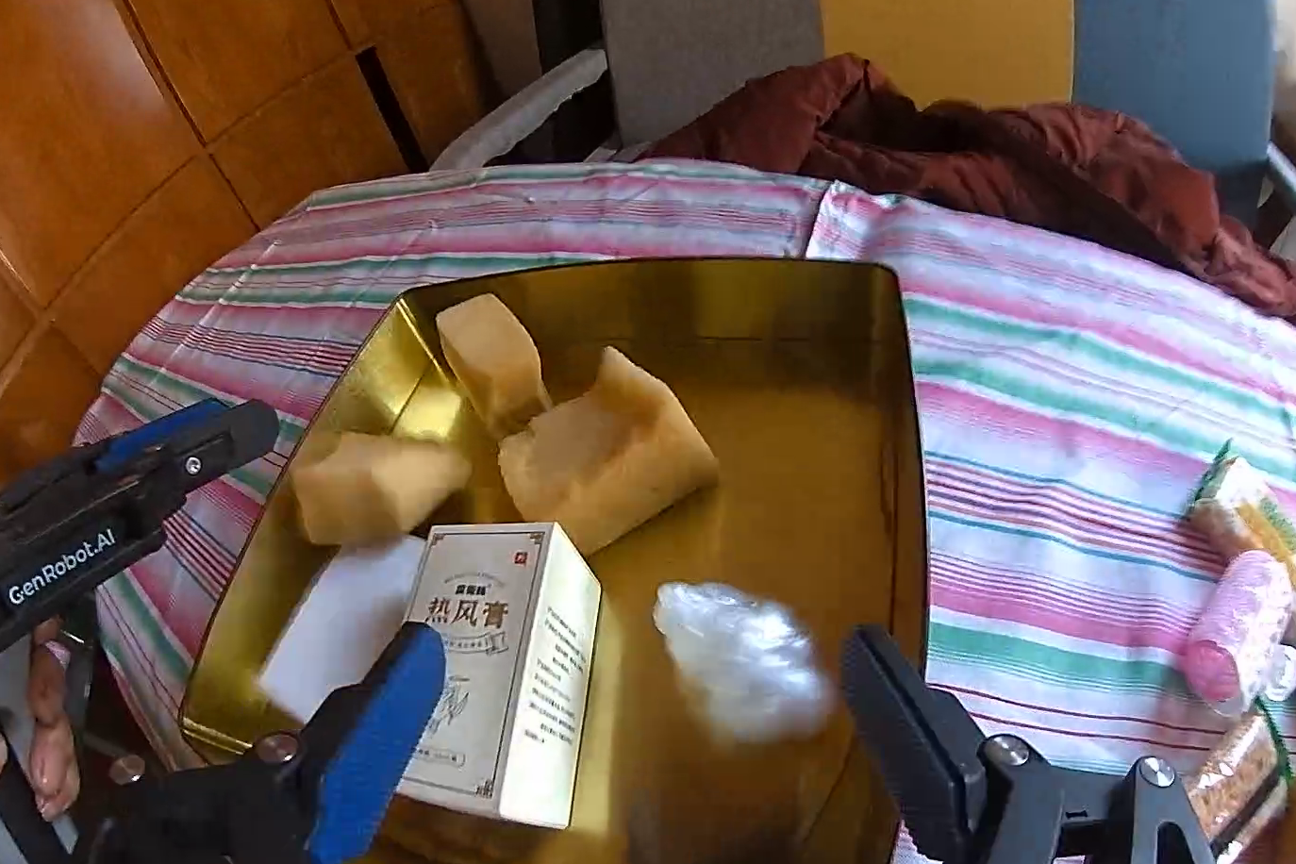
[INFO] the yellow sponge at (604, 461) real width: 7 cm
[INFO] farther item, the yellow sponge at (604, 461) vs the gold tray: the gold tray
